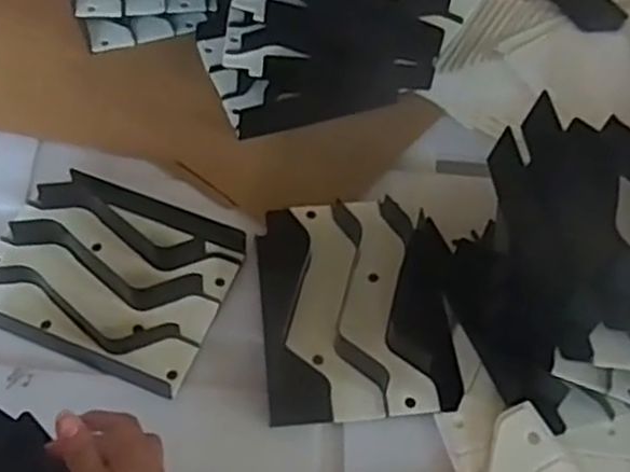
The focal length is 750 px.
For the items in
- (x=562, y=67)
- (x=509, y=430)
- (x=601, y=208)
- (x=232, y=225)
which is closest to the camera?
(x=601, y=208)

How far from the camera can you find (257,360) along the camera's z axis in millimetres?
749

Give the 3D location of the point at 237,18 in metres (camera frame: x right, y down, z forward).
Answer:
(-0.100, -0.281, 0.968)

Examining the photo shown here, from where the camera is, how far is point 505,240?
0.76m

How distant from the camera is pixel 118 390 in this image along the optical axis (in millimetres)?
724

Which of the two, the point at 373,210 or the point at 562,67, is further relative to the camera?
the point at 562,67

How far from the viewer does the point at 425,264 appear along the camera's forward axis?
803 millimetres

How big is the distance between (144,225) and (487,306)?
0.37m

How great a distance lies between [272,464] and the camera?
69.5cm

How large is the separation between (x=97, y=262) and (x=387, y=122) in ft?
1.34

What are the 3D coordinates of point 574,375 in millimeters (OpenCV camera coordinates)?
(232, 125, 687)

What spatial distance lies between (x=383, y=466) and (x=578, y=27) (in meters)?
0.67

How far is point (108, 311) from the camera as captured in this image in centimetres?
76.0

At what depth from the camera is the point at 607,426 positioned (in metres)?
0.74

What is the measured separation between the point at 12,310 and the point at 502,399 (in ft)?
1.63

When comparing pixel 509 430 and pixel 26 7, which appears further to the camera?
pixel 26 7

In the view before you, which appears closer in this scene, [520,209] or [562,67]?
[520,209]

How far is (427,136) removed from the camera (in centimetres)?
95.6

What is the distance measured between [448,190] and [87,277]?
1.425 feet

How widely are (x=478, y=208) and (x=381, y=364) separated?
0.823 ft

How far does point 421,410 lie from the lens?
73.8cm

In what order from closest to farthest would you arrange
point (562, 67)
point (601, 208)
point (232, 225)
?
1. point (601, 208)
2. point (232, 225)
3. point (562, 67)

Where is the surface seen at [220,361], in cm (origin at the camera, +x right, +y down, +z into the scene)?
(-9.5, 12.6, 74.8)
